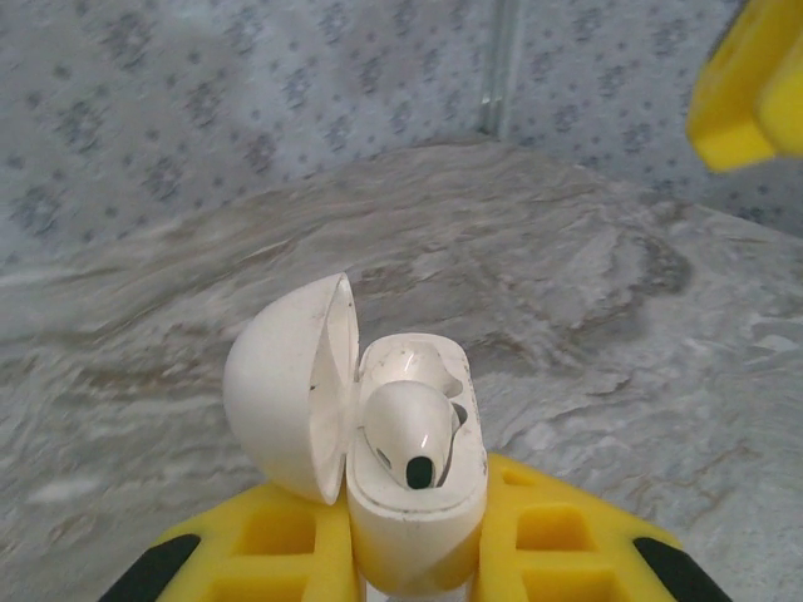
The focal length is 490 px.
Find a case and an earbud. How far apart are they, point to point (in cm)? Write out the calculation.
Case: at (291, 389), depth ≈ 6.2 cm
Earbud: at (404, 433), depth ≈ 6.7 cm
Gap in the image plane ≈ 1.6 cm
Depth gap = 6.7 - 6.2 = 0.5 cm
Distance = √(gap in the image plane² + depth gap²) = √(1.6² + 0.5²) = 1.7 cm
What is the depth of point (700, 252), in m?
0.50
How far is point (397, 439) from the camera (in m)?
0.07
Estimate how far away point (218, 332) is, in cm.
37.3
